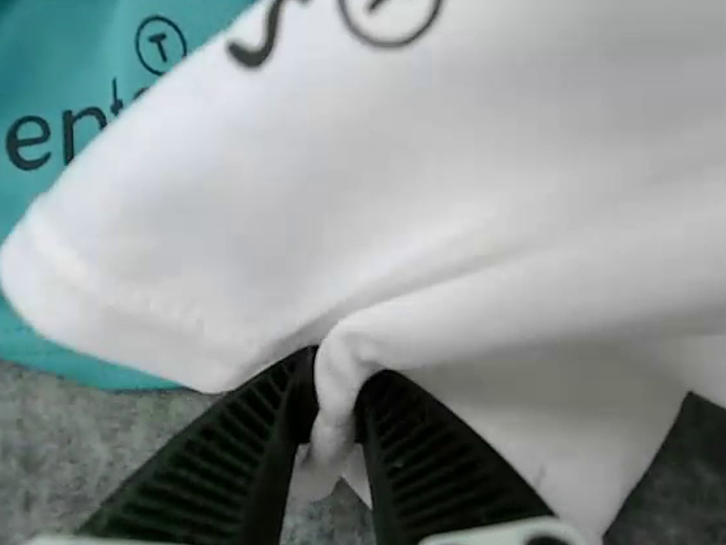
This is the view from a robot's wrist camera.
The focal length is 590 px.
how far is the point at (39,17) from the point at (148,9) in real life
Approx. 28 mm
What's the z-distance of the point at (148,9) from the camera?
Approx. 126 mm
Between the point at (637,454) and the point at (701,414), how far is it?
Approx. 19 mm
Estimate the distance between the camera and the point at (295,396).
Approx. 114 mm
